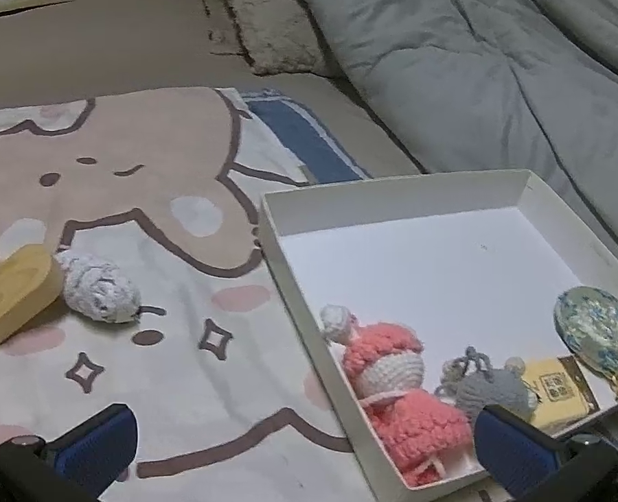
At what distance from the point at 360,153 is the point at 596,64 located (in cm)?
43.6

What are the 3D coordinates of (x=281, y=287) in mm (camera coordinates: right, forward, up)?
(-21, 402, -29)

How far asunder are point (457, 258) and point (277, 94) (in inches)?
15.73

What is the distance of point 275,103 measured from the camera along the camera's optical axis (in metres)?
0.675

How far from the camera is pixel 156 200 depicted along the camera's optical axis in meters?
0.478

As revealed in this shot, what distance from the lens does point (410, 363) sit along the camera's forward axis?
0.319 meters

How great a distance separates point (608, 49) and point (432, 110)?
0.355m

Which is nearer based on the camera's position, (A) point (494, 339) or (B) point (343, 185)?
(A) point (494, 339)

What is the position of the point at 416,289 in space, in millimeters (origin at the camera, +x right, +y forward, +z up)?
(92, 434, -32)

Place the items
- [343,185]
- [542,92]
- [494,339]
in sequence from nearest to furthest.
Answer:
1. [494,339]
2. [343,185]
3. [542,92]

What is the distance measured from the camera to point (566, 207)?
1.617ft

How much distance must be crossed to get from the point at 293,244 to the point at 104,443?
350mm

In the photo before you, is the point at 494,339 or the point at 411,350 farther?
the point at 494,339

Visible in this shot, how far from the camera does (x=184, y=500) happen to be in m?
0.271

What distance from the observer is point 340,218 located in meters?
0.472

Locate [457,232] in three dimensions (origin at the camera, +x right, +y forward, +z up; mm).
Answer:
(150, 504, 20)

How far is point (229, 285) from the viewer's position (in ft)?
1.350

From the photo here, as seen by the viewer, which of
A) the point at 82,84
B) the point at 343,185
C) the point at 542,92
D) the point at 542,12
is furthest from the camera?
the point at 542,12

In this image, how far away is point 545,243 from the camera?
518 mm

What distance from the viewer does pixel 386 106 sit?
68.8cm

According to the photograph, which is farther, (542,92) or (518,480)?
(542,92)

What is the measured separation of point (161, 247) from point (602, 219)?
1.432 ft

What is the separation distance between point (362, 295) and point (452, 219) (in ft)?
0.527
